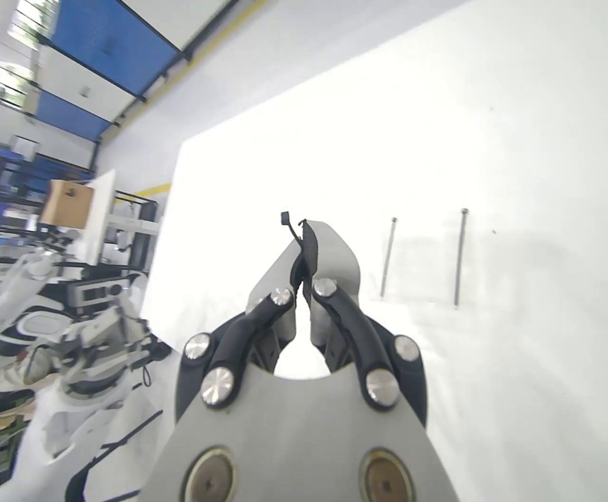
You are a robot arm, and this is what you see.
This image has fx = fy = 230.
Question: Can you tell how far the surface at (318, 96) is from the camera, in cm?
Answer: 38.2

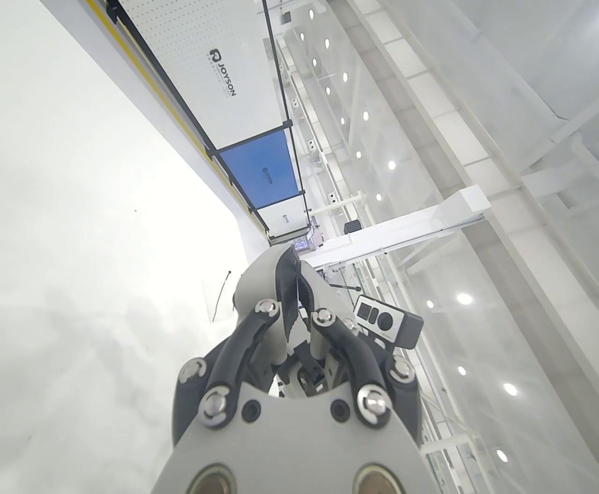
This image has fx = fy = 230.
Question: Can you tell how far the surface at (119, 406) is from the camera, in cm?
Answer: 19.4

